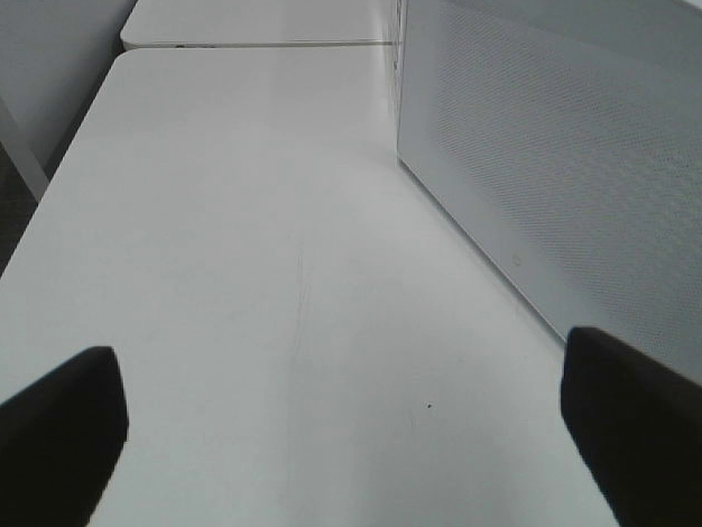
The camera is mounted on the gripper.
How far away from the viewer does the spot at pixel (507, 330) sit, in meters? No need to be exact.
0.43 meters.
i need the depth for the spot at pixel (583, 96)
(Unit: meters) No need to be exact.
0.31 meters.
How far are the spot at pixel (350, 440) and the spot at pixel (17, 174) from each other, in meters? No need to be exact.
0.53 meters.
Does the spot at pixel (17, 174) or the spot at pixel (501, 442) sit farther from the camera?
The spot at pixel (17, 174).
